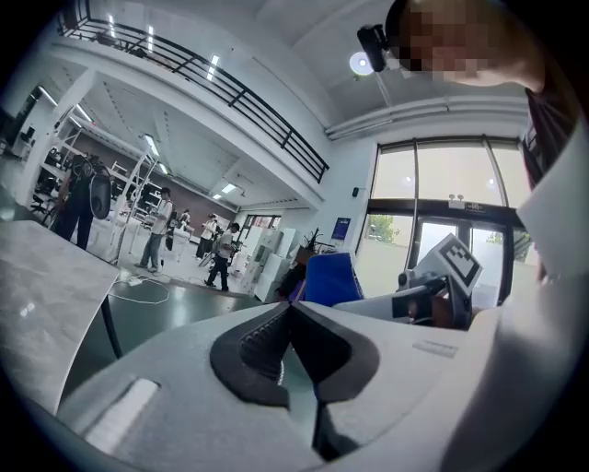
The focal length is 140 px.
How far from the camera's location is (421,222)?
6.165 ft

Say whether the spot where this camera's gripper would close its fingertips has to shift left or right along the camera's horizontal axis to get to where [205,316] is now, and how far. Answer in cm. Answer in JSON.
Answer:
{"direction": "left", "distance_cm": 106.3}

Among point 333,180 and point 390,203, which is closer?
point 390,203

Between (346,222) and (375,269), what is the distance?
3.379 feet

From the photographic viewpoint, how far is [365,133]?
3.03 m

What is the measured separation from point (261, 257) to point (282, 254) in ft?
1.68

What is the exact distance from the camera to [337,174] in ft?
10.64

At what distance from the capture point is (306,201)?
119.29 inches

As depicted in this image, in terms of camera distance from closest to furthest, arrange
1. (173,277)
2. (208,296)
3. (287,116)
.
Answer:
(208,296)
(173,277)
(287,116)

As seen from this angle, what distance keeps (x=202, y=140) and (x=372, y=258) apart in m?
4.17

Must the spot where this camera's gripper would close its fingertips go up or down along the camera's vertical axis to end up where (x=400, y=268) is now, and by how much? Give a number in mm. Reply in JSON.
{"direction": "down", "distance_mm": 509}

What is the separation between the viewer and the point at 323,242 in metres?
2.79

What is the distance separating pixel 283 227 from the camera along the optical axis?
4024mm

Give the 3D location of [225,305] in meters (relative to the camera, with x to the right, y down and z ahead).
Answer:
(-1.049, 1.124, 1.941)

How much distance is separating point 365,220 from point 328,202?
37.81 inches

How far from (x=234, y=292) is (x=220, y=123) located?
3.44 meters

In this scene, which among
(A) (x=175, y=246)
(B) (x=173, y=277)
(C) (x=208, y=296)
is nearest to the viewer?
(C) (x=208, y=296)

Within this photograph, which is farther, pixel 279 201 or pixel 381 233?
pixel 279 201

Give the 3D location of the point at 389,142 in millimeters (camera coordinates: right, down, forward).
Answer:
(2481, -2350, 2733)

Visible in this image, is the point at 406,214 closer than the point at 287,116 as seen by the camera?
Yes

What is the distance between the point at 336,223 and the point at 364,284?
1.29m

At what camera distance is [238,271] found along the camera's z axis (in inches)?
177.12

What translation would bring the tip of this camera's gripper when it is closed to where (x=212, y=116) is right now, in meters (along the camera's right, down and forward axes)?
(-1.223, -1.844, 1.446)

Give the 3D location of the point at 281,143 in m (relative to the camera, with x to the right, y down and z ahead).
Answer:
(-0.233, -1.908, 2.602)

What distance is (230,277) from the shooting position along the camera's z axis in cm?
414.8

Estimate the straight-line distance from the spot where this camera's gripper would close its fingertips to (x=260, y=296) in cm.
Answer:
302.2

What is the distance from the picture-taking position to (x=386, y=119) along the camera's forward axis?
91.18 inches
